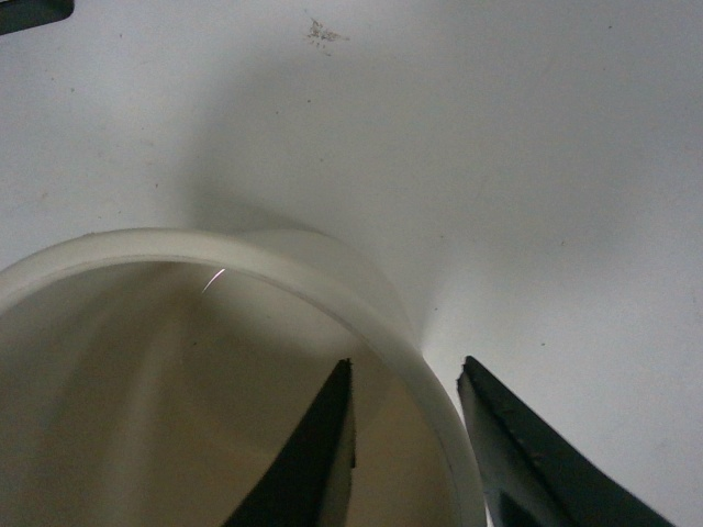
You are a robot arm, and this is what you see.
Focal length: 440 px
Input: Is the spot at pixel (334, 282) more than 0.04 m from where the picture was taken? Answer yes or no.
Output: yes
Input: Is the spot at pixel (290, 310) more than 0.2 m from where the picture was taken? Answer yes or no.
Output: no
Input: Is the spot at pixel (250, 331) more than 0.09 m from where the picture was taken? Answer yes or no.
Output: yes
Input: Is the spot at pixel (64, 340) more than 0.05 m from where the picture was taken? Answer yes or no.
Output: yes
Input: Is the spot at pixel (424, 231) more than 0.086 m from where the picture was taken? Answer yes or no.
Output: yes
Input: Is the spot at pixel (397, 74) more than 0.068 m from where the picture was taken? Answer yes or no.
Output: yes
